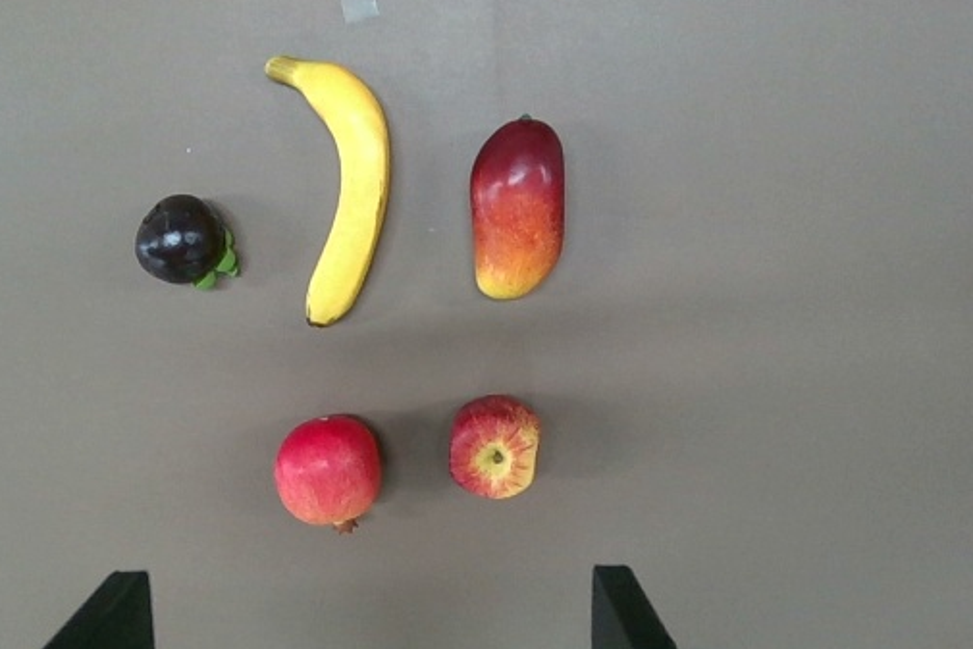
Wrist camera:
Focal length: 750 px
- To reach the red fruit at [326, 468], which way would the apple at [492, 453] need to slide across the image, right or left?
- left
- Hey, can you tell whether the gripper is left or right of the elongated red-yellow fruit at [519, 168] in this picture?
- left
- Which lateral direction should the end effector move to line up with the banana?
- left
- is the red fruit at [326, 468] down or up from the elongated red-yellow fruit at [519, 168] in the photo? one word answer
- down
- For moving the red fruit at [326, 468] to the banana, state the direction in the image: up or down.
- up
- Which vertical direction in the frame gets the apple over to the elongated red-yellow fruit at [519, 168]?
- up
